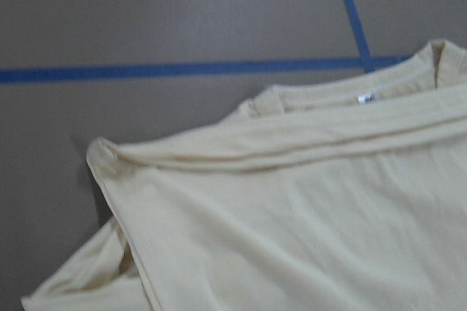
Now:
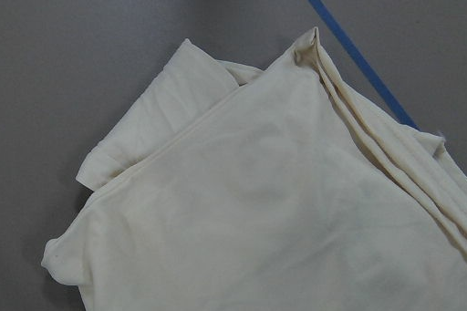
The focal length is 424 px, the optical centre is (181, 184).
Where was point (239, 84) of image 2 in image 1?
out of view
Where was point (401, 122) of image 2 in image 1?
out of view
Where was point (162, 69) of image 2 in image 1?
out of view
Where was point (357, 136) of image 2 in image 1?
out of view
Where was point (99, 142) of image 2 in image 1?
out of view
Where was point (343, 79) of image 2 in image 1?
out of view
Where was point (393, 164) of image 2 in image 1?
out of view
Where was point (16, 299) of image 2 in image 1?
out of view
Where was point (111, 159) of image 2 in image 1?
out of view
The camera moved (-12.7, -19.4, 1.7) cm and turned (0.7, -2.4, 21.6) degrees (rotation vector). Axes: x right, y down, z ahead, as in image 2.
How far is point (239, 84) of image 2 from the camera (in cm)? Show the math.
Same point in image 1: out of view, so can't triangulate
Estimated depth ≈ 32.8 cm
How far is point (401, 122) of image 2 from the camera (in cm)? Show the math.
Same point in image 1: out of view, so can't triangulate
Estimated depth ≈ 33.9 cm
